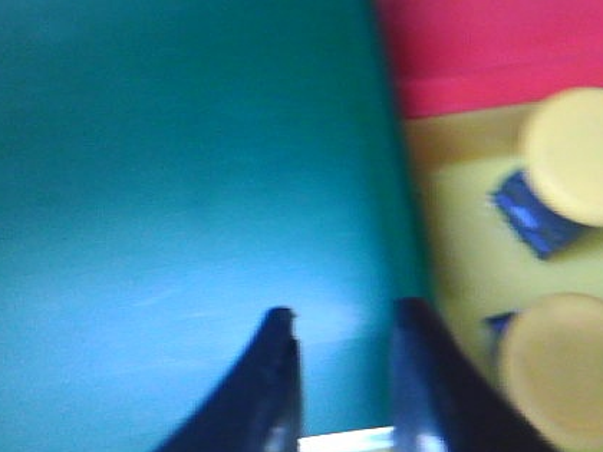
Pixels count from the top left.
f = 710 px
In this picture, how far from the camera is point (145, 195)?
Looks like 21.2 cm.
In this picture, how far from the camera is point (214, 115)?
Looks like 21.3 cm.
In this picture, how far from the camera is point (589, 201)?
Looks like 18.5 cm.
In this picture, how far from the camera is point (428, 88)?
Looks like 24.5 cm.
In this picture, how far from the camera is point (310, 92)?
Looks like 21.0 cm.
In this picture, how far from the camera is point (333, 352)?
Looks like 19.7 cm.
